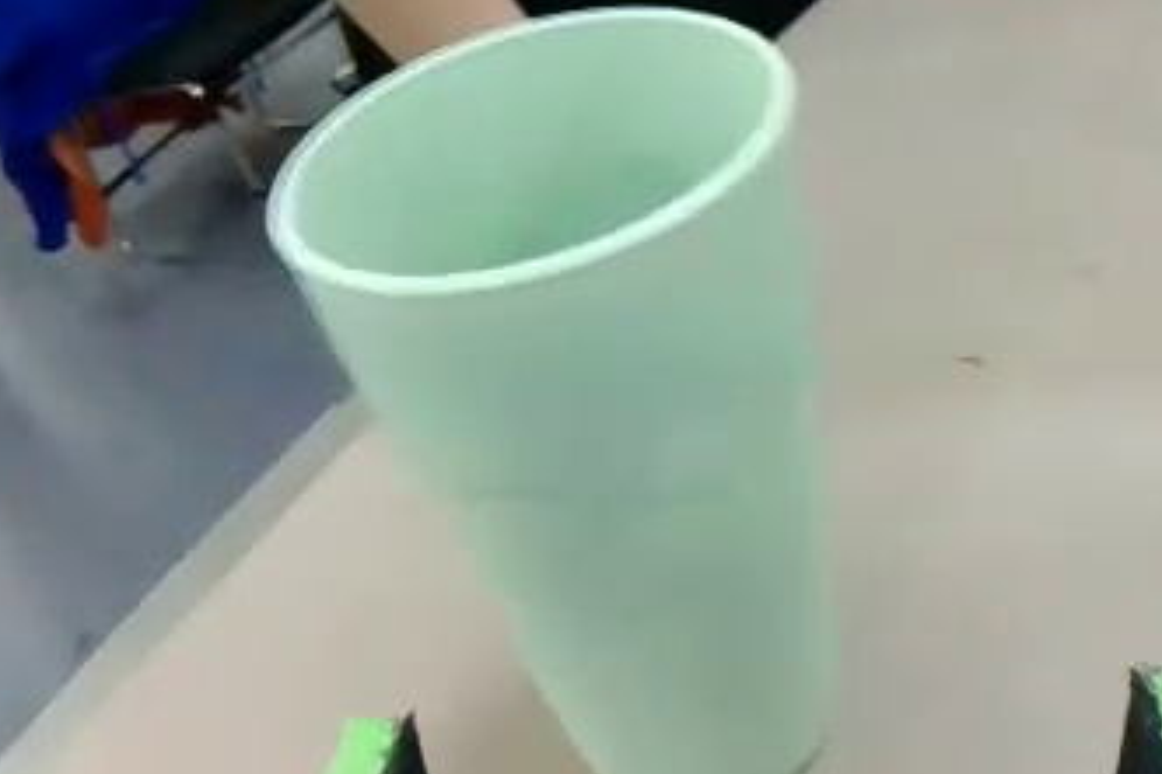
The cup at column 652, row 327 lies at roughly 18.1 cm from the camera.
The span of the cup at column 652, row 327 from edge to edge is 7.4 cm.
